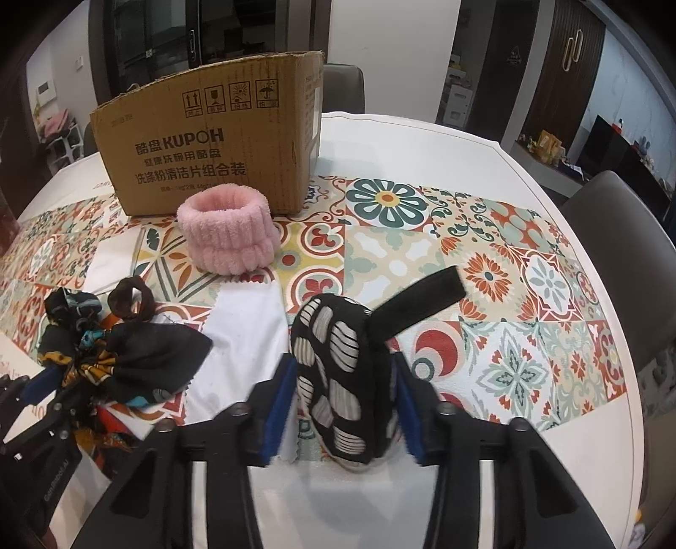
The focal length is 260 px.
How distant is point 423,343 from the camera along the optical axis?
0.565 ft

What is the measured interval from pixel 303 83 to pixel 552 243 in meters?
0.34

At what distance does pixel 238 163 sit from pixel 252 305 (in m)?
0.12

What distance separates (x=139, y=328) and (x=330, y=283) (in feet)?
0.49

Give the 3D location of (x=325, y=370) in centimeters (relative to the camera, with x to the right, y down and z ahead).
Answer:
(-0.7, 3.1, 9.9)

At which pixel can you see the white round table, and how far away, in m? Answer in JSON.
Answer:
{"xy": [444, 135], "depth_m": 0.436}

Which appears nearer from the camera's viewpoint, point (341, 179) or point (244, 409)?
point (244, 409)

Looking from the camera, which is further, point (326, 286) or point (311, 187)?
point (311, 187)

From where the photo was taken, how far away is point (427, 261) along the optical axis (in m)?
0.22

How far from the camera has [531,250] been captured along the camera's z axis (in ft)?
0.80

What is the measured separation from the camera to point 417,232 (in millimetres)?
239

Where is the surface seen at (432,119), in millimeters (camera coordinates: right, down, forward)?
(474, -896, 1089)

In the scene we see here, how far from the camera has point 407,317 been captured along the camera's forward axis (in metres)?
0.08

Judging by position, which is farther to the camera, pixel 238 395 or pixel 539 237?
pixel 539 237

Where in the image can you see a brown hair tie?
(128,302)

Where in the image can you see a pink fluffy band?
[228,236]

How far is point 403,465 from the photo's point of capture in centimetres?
12.5

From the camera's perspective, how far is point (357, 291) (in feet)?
0.64

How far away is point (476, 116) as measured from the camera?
7.655ft

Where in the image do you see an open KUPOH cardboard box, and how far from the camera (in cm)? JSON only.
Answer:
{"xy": [211, 143], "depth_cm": 16.7}

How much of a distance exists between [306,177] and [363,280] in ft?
0.36
